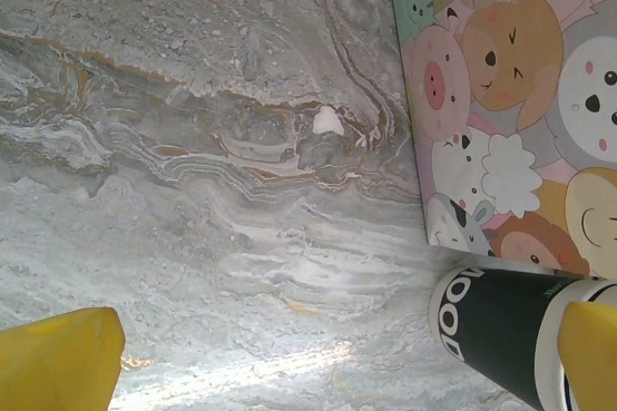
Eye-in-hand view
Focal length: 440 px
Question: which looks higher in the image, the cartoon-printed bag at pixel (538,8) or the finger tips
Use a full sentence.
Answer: The cartoon-printed bag at pixel (538,8) is higher in the image.

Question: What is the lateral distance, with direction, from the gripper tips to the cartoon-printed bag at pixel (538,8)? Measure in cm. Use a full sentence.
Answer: The horizontal offset in the image from the tool tip to the cartoon-printed bag is 8.8 cm to the right.

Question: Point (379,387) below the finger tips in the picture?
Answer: Yes.

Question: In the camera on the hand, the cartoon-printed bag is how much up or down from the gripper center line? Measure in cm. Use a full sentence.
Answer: To bring the jaws onto the cartoon-printed bag vertically in the wrist view, the gripper should travel 5.2 cm up.

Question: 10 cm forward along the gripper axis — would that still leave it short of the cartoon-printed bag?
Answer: Yes.

